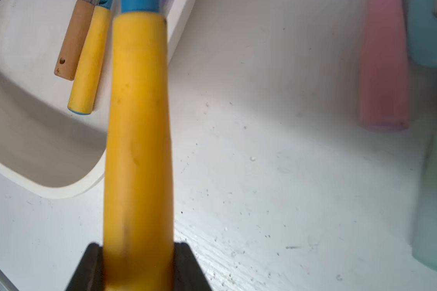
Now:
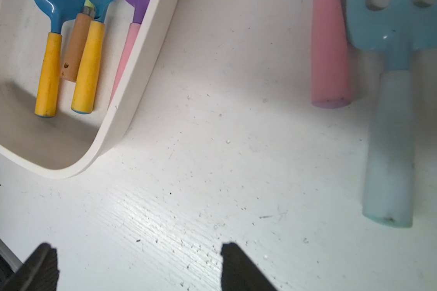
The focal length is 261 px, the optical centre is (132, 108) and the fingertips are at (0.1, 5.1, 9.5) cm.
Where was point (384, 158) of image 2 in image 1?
out of view
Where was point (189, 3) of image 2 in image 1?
out of view
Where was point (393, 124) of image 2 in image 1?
out of view
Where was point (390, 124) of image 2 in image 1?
out of view
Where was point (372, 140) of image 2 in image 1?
[426, 172]
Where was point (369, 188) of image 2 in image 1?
[421, 228]
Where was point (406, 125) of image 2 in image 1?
out of view
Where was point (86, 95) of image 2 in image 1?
[86, 93]
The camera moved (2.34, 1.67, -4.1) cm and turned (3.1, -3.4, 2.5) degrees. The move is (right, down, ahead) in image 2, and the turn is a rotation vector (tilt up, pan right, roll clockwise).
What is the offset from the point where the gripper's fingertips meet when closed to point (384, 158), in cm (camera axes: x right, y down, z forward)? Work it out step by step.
Match in image 1: out of view, so can't triangulate
Depth ≈ 18.7 cm
Right of the camera ≈ 18.1 cm
Down from the camera ≈ 3.4 cm
From the fingertips = (right, down, depth) - fingertips = (18.1, 3.4, 18.7) - (0.1, 5.1, 9.5) = (18.0, -1.7, 9.2) cm
Would closing now pinch that exact spot? no
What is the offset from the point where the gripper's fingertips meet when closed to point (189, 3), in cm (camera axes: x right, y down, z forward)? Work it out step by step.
Match in image 1: out of view, so can't triangulate
Depth ≈ 27.9 cm
Right of the camera ≈ 6.1 cm
Down from the camera ≈ -10.5 cm
From the fingertips = (right, down, depth) - fingertips = (6.1, -10.5, 27.9) - (0.1, 5.1, 9.5) = (6.0, -15.6, 18.4) cm
Would closing now pinch that exact spot? no
